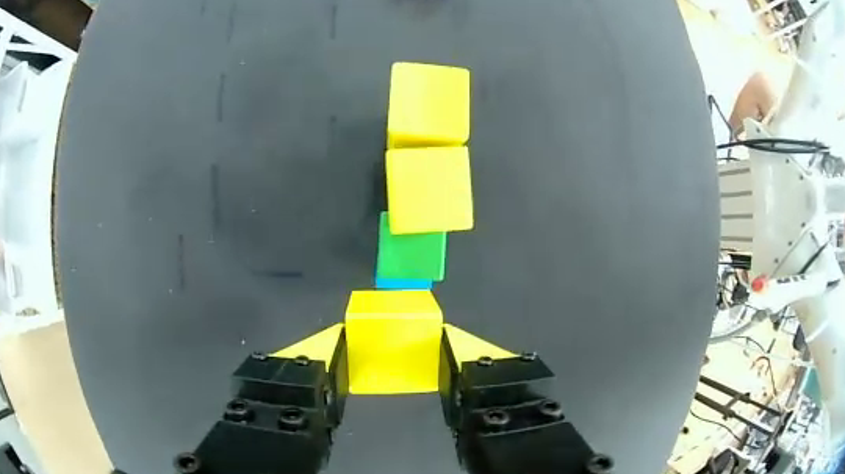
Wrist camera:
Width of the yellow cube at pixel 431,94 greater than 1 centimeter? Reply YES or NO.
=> YES
